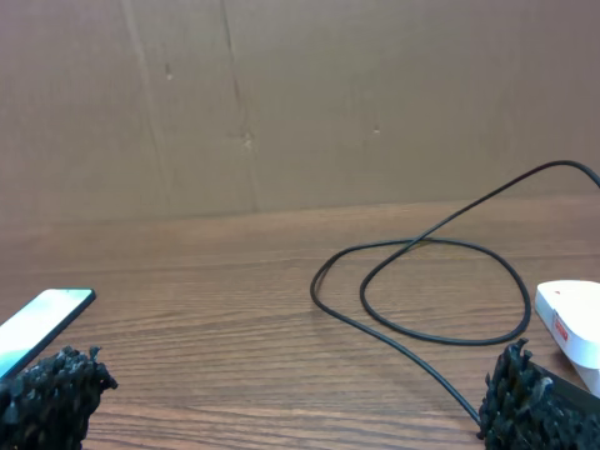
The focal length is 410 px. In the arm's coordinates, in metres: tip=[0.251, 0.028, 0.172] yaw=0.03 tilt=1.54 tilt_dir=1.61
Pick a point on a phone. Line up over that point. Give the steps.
Phone: at (15, 343)
Spot straight below the gripper: below the picture
Gap right in the picture ~ -0.313 m
Gap up in the picture ~ 0.240 m
Picture right, in the arm's axes = (cos(yaw), sin(yaw)) = (cos(0.03), sin(0.03)) = (1.000, 0.030)
Picture up, in the arm's axes = (-sin(yaw), cos(yaw)) = (-0.030, 1.000)
Move = gap right * picture right + gap up * picture up = -0.313 * (1.000, 0.030) + 0.240 * (-0.030, 1.000) = (-0.320, 0.231) m
Goal = tip + move = (0.251, 0.028) + (-0.320, 0.231) = (-0.069, 0.259) m
Length of the move = sqrt((-0.320)**2 + 0.231**2) = 0.395 m
Lined up to begin with (within 0.02 m)? 0.395 >= 0.02, so no
